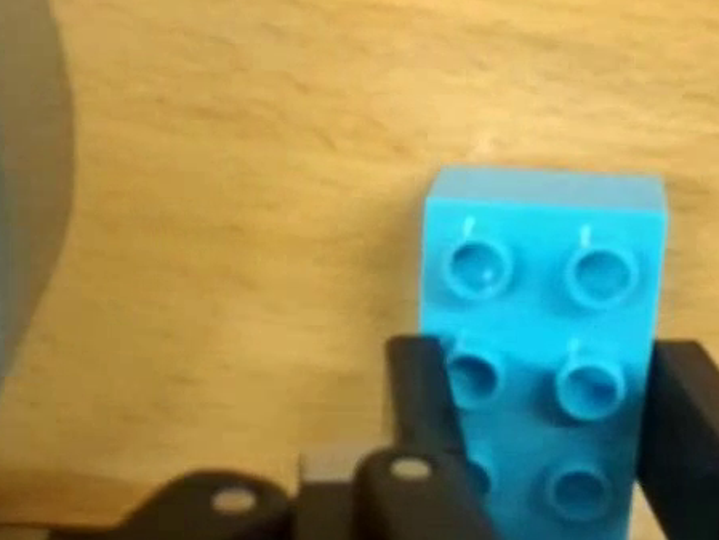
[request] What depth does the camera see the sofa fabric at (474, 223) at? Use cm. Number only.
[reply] Not in the image
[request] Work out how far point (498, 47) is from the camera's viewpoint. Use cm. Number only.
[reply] 17.7
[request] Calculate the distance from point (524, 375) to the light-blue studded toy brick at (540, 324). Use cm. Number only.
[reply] 0.8
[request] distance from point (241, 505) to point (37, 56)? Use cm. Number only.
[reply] 7.5
